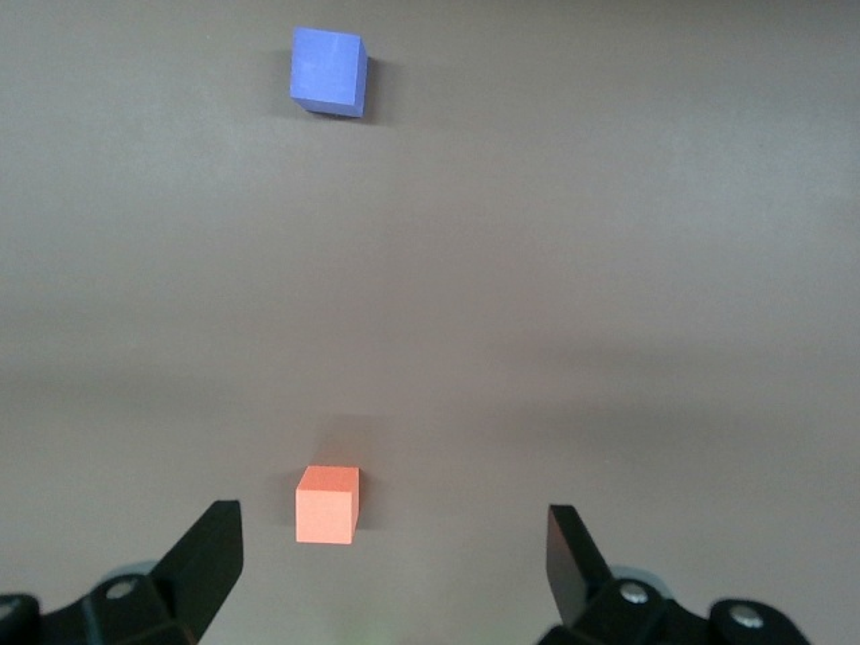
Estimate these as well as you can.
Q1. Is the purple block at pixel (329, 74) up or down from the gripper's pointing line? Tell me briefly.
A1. Move up.

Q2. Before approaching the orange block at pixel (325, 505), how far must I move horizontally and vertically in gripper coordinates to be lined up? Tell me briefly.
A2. It's 102 mm to the left and 181 mm down.

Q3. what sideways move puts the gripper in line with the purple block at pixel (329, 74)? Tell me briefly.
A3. 80 mm to the left or so.

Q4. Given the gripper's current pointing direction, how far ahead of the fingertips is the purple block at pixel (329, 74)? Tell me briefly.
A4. About 337 mm, forward only.

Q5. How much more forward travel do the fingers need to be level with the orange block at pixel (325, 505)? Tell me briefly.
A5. About 379 mm along the axis.

